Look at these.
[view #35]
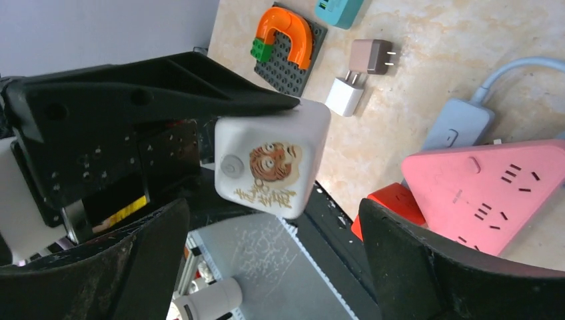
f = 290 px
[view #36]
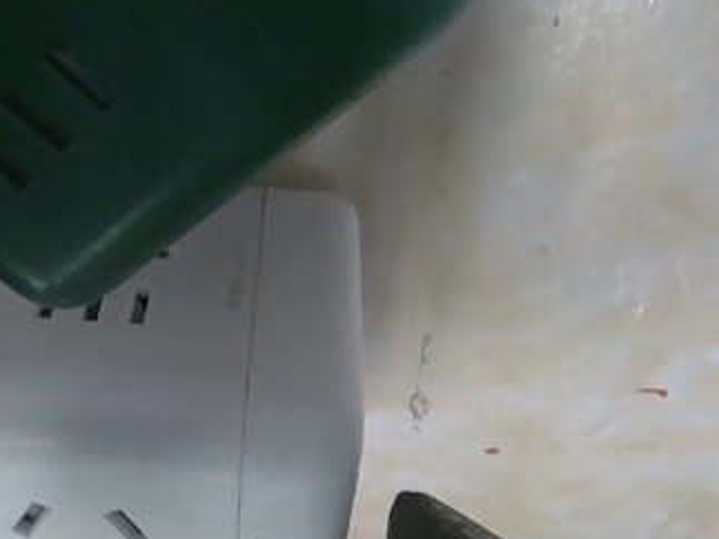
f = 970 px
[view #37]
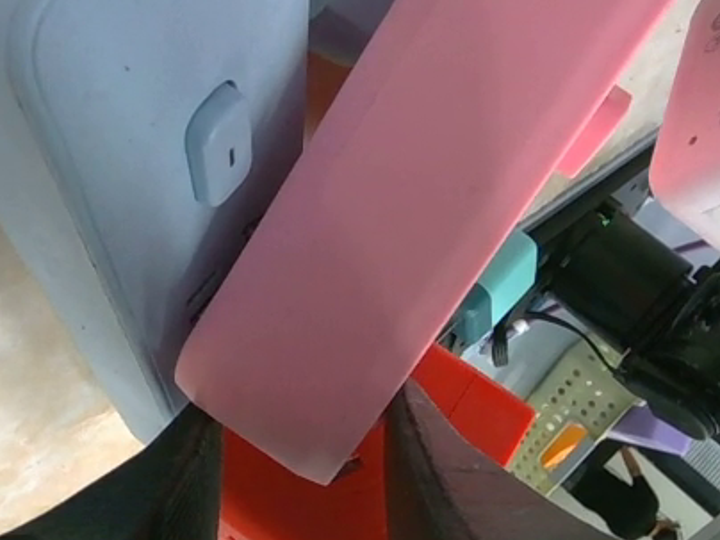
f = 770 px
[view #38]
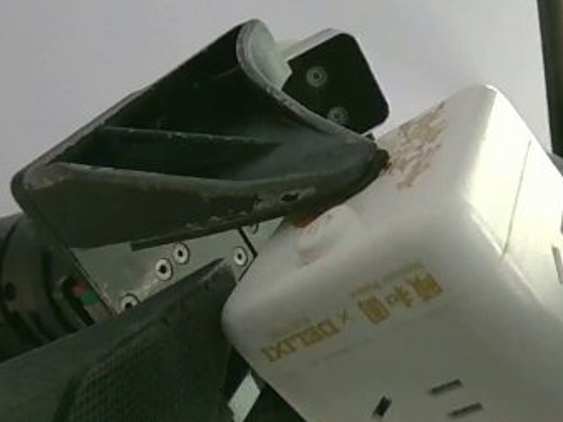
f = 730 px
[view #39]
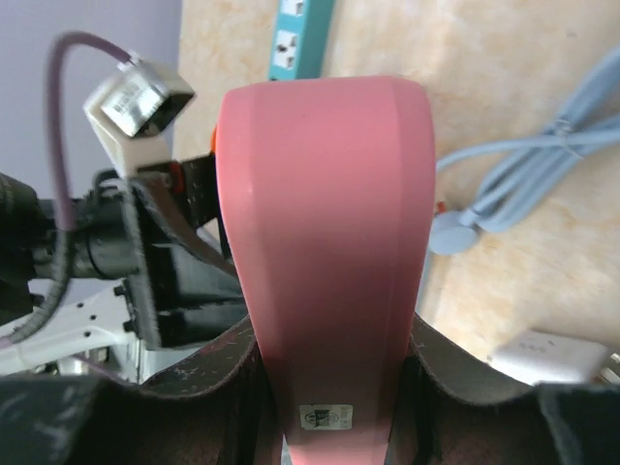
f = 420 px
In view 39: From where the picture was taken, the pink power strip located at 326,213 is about 6 centimetres away.
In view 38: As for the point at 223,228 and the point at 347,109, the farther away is the point at 347,109.
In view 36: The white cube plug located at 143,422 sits 12 centimetres from the camera.
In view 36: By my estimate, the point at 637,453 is 20 centimetres from the camera.
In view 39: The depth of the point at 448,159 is 30 centimetres.
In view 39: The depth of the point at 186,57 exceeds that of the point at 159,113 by 40 centimetres.
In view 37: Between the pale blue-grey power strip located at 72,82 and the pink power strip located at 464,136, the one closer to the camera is the pale blue-grey power strip.
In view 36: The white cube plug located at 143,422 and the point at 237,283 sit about 3 centimetres from each other.
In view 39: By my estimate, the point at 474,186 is 32 centimetres from the camera.
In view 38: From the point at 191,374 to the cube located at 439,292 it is 4 centimetres.
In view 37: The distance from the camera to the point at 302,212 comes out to 11 centimetres.
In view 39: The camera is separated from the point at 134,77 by 25 centimetres.
